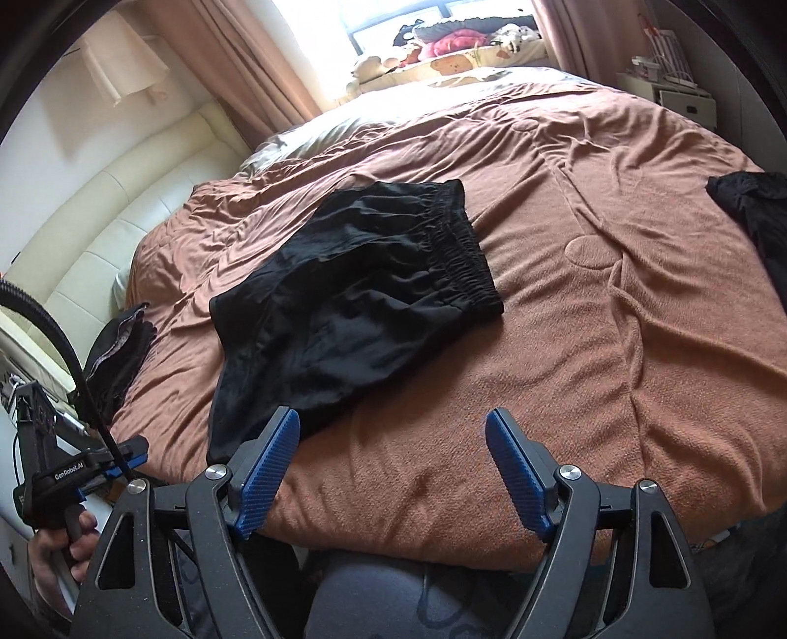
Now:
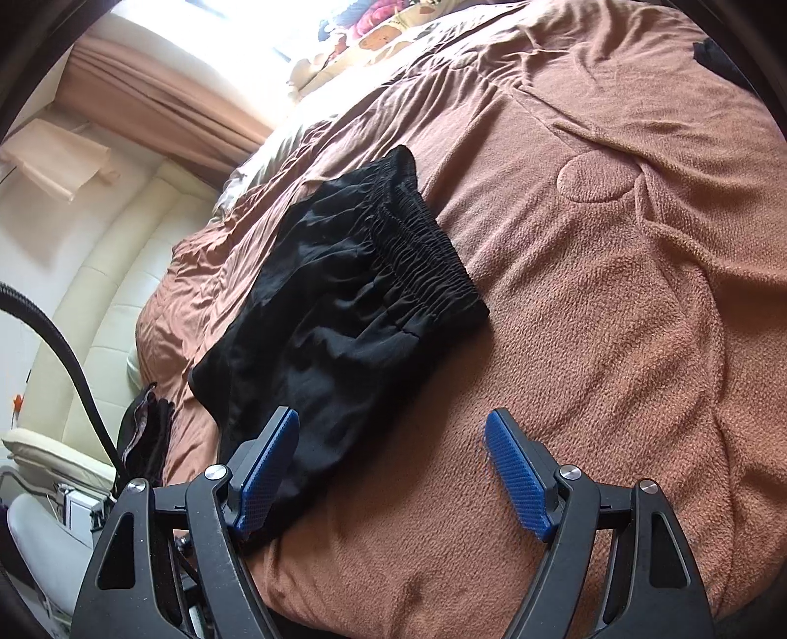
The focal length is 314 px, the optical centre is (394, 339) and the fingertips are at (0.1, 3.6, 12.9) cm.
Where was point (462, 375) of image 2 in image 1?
[477, 343]
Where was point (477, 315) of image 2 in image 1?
[497, 310]
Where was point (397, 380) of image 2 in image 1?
[443, 332]
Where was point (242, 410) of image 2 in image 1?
[273, 338]
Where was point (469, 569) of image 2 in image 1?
[469, 464]
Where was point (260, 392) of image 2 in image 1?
[295, 327]
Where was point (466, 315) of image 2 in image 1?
[491, 308]
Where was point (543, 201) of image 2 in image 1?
[553, 257]
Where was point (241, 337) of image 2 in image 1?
[290, 280]
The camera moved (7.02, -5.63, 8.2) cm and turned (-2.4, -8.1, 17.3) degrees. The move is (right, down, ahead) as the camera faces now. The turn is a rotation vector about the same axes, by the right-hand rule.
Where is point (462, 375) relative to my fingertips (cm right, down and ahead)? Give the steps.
Same point in image 1: (477, 343)
Lens distortion: small
Corrected for the turn = (477, 343) rotated by (2.4, 8.1, -17.3) degrees = (521, 297)
Disparity in y = 297 − 375 = -78 px
Pixels from centre = 297 − 339 = -42 px
Depth = (focal length × move down − pixels from centre × move ahead) ÷ disparity = (314 × (-5.63) − (-42) × 8.2) ÷ (-78) = (-1767.82 − (-344.4)) ÷ (-78) = -1423.42 ÷ (-78) = 18.2 cm
Right of the camera = (x − centre x) × depth ÷ focal length = (462 − 394) × 18.2 ÷ 314 = 3.9 cm
Down from the camera = (y − centre y) × depth ÷ focal length = (375 − 339) × 18.2 ÷ 314 = 2.1 cm
Offset = (right, down, depth) − fingertips = (3.9, 2.1, 18.2) − (0.1, 3.6, 12.9) = (3.8, -1.5, 5.3) cm
Would the fingertips close on that exact spot? no
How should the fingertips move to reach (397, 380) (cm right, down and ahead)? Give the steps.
Same point in image 1: (443, 332)
Lens distortion: small
Corrected for the turn = (443, 332) rotated by (2.4, 8.1, -17.3) degrees = (483, 297)
Disparity in x = 483 − 397 = 86 px
Pixels from centre = 483 − 394 = 89 px
Depth = (focal length × move right − pixels from centre × move ahead) ÷ disparity = (314 × 7.02 − 89 × 8.2) ÷ 86 = (2204.28 − 729.8) ÷ 86 = 1474.48 ÷ 86 = 17.1 cm
Right of the camera = (x − centre x) × depth ÷ focal length = (397 − 394) × 17.1 ÷ 314 = 0.2 cm
Down from the camera = (y − centre y) × depth ÷ focal length = (380 − 339) × 17.1 ÷ 314 = 2.2 cm
Offset = (right, down, depth) − fingertips = (0.2, 2.2, 17.1) − (0.1, 3.6, 12.9) = (0.1, -1.4, 4.2) cm
Would the fingertips close on that exact spot? no
